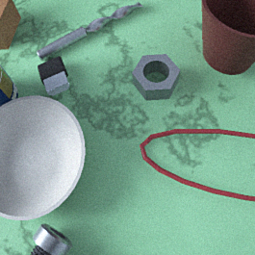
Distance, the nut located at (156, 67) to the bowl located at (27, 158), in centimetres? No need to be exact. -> 15 cm
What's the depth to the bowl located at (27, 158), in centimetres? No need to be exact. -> 26 cm
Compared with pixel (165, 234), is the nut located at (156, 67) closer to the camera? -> no
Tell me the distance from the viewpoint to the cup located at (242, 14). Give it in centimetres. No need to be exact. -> 27 cm
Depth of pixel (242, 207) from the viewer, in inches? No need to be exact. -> 9 in
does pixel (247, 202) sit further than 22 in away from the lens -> no
